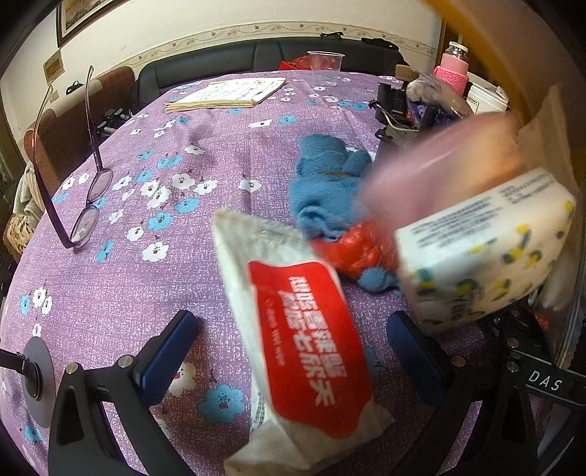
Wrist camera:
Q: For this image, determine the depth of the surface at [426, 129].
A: 110 millimeters
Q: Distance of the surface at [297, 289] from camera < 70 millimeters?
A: no
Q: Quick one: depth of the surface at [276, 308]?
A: 86 millimeters
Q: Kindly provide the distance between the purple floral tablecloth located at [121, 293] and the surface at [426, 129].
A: 225 millimeters
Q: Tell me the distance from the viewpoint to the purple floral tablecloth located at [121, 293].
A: 116 millimeters
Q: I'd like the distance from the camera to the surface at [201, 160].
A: 195 millimeters
